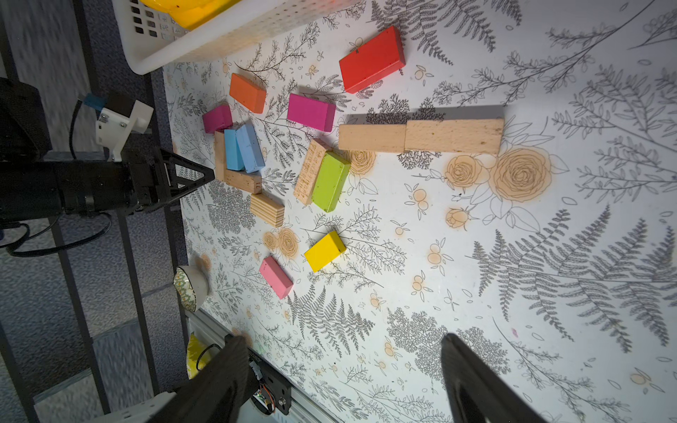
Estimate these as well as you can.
[request] What lateral offset separates the plain tan block seen at (464, 135) from the gripper's fingertips?
[reply] 9.8 centimeters to the right
[request] Vertically, in the gripper's view, how far is the plain tan block seen at (464, 135) from the jaws' center line?
[reply] 5.4 centimeters up
[request] To line the hand up with the red block seen at (377, 59), how far left or right, and how far up or down?
[reply] 3.1 centimeters to the right, then 10.9 centimeters up
[request] Given the gripper's current pointing direction, how far ahead of the fingertips is the red block seen at (377, 59)?
[reply] 19.3 centimeters
[request] How much does the wrist need to advance for the fingertips to be even with the tan wood block seen at (309, 172)?
[reply] 21.9 centimeters
